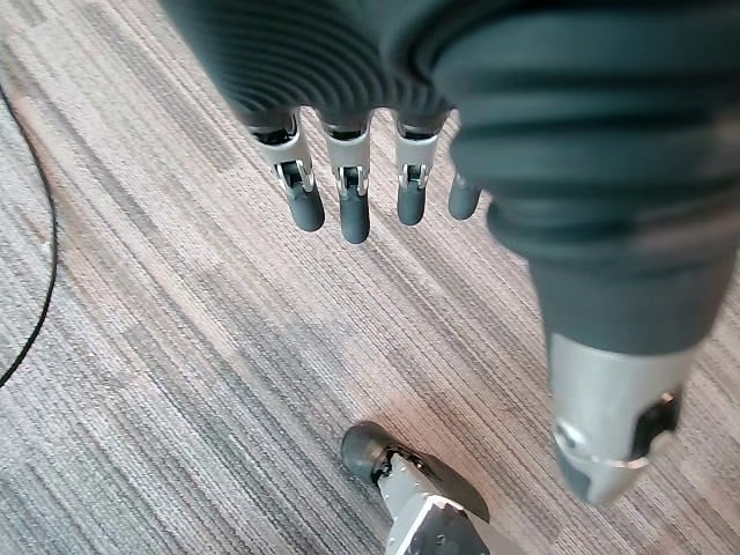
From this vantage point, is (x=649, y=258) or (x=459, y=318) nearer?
(x=649, y=258)

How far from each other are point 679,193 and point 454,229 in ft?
1.598

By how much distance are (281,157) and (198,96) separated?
20.06 inches

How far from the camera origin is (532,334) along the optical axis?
19.30 inches

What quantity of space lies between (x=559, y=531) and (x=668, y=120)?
54.1 centimetres

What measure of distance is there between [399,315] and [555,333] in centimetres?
42.7

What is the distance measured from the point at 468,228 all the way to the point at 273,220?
286mm

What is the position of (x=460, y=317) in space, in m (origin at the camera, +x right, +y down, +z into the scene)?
(0.113, 0.042, 0.487)

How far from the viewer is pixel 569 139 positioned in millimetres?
40

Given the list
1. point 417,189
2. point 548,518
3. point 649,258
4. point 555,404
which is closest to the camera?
point 649,258

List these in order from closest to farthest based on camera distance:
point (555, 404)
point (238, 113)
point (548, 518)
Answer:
point (555, 404)
point (238, 113)
point (548, 518)

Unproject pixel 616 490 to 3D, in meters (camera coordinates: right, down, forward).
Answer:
(0.045, 0.039, 0.067)

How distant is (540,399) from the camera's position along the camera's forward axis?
46.7cm

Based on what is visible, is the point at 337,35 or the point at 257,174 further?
the point at 257,174

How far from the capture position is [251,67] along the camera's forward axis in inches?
2.55

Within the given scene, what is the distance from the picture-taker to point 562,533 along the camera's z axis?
43.0cm

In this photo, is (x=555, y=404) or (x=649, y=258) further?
(x=555, y=404)

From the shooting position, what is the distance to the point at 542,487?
440 millimetres

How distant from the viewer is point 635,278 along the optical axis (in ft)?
0.146

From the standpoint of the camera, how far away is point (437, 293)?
493 millimetres

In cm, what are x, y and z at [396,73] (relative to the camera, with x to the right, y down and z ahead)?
(0.3, -3.6, 5.8)

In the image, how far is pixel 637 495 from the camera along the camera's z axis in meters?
0.453

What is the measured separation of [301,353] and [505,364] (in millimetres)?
279
